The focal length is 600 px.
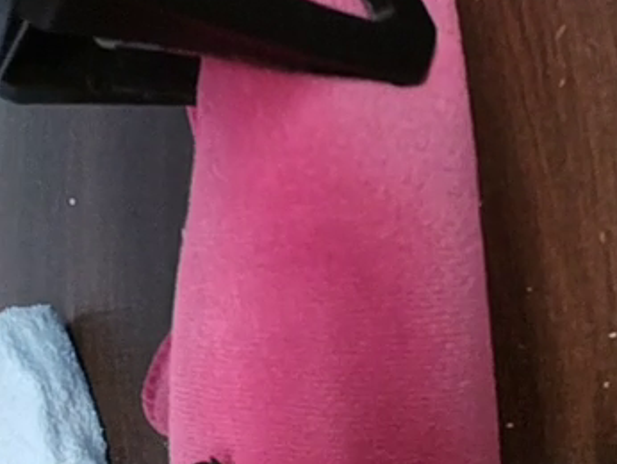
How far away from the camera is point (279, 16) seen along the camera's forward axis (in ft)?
0.289

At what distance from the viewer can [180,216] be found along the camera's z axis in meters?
0.219

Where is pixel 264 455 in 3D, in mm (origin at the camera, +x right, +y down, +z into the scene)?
(-9, 39, 101)

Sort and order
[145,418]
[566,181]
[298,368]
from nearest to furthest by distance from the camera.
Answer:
[298,368]
[566,181]
[145,418]

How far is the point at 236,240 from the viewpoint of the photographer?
10.9cm

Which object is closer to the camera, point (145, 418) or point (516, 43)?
point (516, 43)

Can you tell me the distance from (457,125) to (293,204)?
37mm

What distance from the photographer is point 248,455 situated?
102mm

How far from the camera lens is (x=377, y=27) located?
10.5 cm

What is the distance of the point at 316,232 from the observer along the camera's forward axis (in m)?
0.105

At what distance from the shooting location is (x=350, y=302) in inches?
4.04

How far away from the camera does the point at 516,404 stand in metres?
0.128

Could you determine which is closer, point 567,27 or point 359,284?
point 359,284

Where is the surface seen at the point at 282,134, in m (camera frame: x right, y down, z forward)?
(-0.005, -0.017, 0.108)

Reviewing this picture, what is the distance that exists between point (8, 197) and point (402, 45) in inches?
13.08

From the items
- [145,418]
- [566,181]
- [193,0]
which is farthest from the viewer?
[145,418]

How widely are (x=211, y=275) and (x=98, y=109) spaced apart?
19.6 centimetres

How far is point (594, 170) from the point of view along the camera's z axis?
0.118 meters

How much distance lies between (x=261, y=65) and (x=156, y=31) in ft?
0.080

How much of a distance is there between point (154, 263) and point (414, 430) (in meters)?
0.155

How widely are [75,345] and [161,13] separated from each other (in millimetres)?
239

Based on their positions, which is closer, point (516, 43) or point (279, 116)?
point (279, 116)

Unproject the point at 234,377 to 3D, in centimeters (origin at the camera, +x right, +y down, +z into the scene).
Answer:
(-1.4, 2.6, 10.5)
